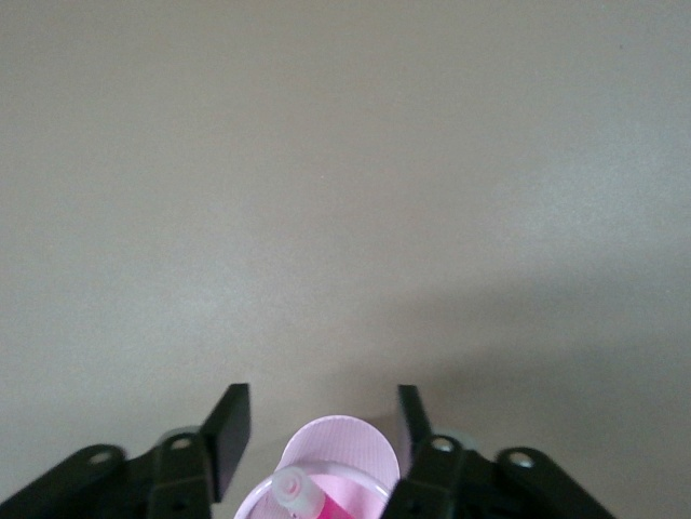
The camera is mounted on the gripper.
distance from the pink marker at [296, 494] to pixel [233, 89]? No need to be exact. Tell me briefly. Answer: Around 28 centimetres.
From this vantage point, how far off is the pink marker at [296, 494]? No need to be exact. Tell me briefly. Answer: Roughly 18 centimetres.
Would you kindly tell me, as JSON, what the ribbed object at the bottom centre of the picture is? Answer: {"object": "light pink cup"}
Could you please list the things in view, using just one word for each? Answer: Gripper, cup, marker, surface
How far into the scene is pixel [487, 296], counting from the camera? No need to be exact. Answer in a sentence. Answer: The depth is 29 centimetres.
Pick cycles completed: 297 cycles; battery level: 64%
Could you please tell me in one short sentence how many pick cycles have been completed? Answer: 297 pick cycles have been completed.
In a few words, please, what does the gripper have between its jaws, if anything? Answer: A light pink container
